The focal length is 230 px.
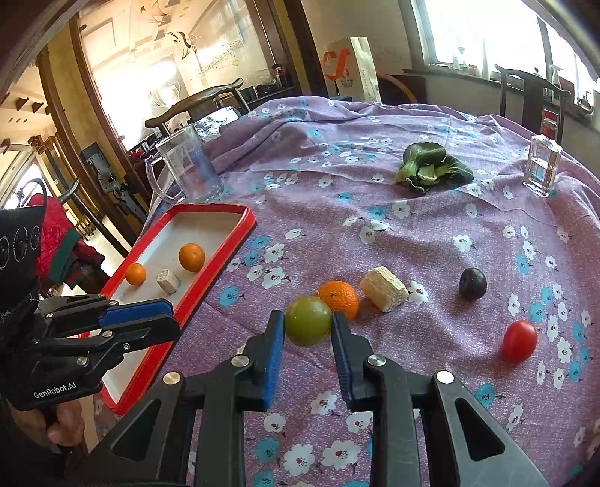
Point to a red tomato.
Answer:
[519,340]

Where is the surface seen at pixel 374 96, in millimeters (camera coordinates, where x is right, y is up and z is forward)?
(241, 568, 638)

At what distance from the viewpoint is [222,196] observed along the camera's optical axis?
1.311 ft

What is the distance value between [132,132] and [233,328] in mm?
1470

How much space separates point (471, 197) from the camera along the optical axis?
228 mm

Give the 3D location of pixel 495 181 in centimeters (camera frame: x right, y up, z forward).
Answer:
(26.8, 10.7, 22.9)

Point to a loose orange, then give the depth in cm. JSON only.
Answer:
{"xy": [339, 299], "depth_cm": 16.8}

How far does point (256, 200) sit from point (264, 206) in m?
0.029

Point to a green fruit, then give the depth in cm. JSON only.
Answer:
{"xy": [308, 320], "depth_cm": 11.5}

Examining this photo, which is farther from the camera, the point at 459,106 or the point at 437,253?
the point at 459,106

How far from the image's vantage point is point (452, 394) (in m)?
0.055

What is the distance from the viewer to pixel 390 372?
7.0cm

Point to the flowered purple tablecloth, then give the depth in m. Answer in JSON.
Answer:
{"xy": [431, 232], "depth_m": 0.220}

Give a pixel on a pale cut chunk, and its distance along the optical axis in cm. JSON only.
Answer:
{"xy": [384, 288], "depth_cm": 17.0}

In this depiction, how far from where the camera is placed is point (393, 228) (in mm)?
236

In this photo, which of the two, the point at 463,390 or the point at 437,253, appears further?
the point at 437,253

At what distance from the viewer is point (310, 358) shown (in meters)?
0.169

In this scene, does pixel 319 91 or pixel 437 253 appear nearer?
pixel 437 253

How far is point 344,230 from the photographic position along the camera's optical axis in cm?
24.1

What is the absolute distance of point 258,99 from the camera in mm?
1199

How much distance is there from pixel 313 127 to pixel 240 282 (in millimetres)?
376

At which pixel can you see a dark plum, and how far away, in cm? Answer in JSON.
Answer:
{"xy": [472, 283], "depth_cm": 15.3}

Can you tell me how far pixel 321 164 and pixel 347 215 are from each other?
173 millimetres
